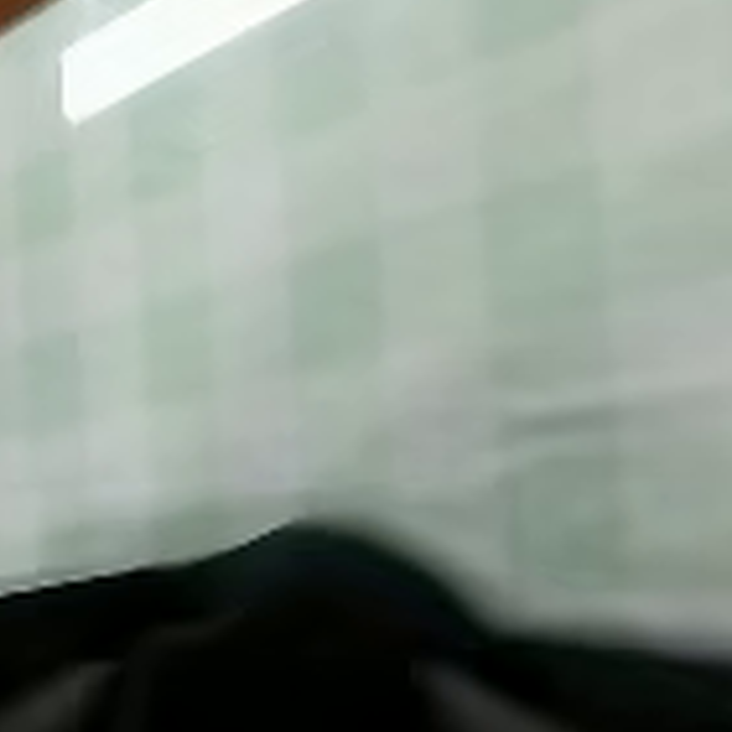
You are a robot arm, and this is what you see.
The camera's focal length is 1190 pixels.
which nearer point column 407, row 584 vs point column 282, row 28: Point column 407, row 584.
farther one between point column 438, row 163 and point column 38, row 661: Point column 38, row 661.
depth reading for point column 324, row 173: 41.8 centimeters.
